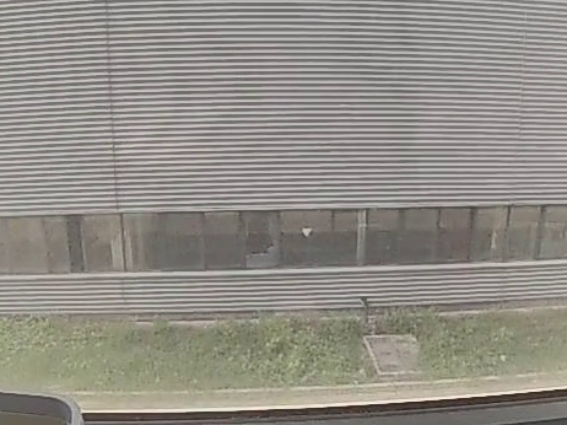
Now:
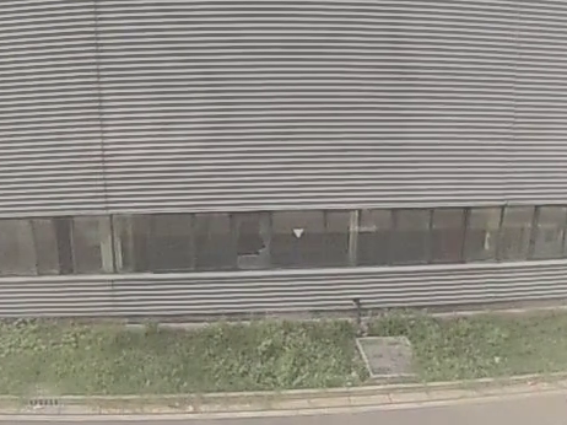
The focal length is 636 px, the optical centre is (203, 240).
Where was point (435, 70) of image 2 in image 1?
[431, 66]
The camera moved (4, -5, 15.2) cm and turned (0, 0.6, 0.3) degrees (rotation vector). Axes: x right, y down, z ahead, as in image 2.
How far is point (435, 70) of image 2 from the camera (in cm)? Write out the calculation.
Match in image 1: (431, 66)
Lens distortion: too large to triangulate
Estimated depth ≈ 76.8 cm
